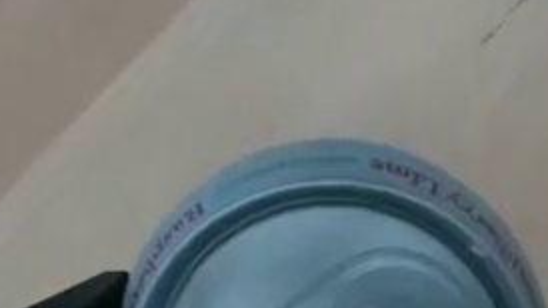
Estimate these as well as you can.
[request] What is the distance between the camera and point (1, 285)? Answer in a sentence.
[reply] The estimated depth of point (1, 285) from the camera is 212 mm.
[request] From the camera, how far is point (255, 287)? Tell me briefly.
[reply] The photo places point (255, 287) at a depth of 84 mm.
[request] Please give distance of point (435, 55) from point (129, 41). Tell me briefly.
[reply] The distance separating point (435, 55) and point (129, 41) is roughly 97 mm.
